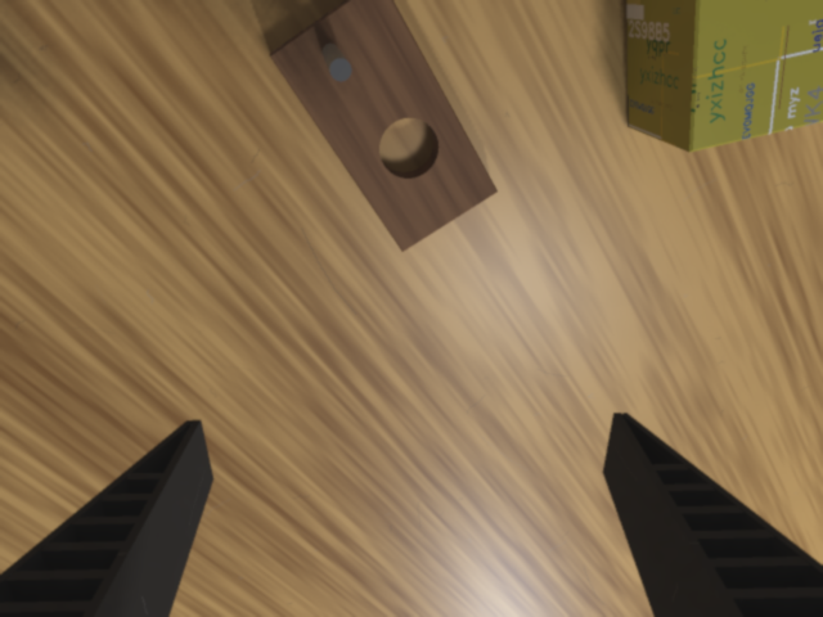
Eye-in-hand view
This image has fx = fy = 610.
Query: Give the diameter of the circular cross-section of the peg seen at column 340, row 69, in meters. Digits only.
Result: 0.006
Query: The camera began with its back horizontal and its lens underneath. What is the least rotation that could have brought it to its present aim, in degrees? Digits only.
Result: 29
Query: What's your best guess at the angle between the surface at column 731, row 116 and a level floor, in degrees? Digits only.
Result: 0
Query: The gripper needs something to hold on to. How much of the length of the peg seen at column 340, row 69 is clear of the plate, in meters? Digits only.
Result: 0.050
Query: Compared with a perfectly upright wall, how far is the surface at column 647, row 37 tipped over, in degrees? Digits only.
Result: 0
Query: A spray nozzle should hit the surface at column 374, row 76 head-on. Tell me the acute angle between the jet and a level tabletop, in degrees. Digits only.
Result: 90
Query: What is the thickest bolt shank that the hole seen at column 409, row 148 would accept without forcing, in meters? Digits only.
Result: 0.022
